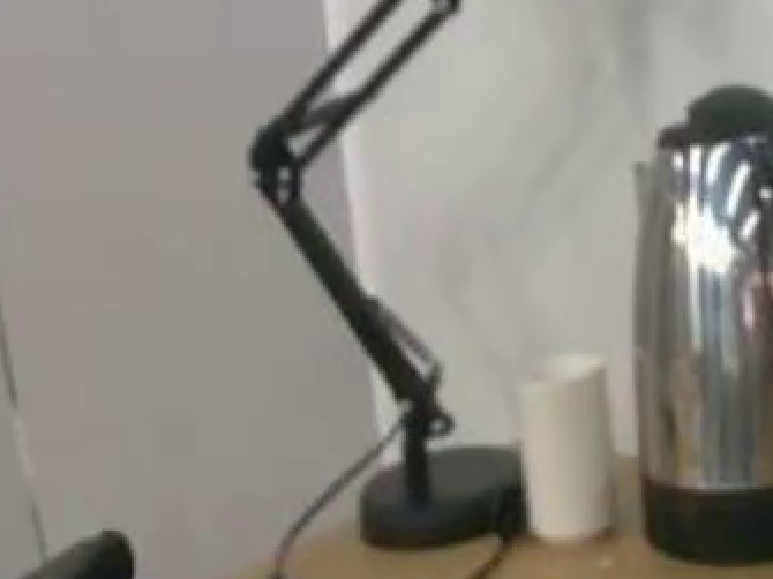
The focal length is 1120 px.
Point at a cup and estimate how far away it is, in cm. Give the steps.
Pixel: (561, 407)
Edges: (520, 451), (609, 445)
Apparent span = √((609 − 520)² + (451 − 445)²) = 89 px
Physical span ≈ 6.8 cm
Distance from the camera = focal length × physical span ÷ apparent span = 1120 × 6.8 ÷ 89 = 85.6 cm
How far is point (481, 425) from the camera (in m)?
1.233
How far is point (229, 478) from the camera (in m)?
1.343
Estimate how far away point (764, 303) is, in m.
0.745
